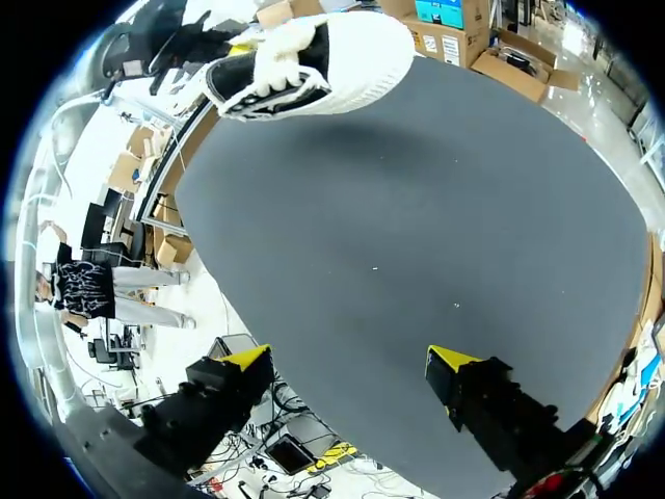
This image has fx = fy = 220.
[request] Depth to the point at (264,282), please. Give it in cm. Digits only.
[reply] 34.5
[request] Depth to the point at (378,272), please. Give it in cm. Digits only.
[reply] 28.1
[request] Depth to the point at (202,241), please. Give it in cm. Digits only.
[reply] 43.5
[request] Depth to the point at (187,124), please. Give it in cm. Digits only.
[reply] 82.7
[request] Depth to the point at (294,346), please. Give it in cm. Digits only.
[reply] 30.9
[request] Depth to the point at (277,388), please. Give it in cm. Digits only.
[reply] 98.8
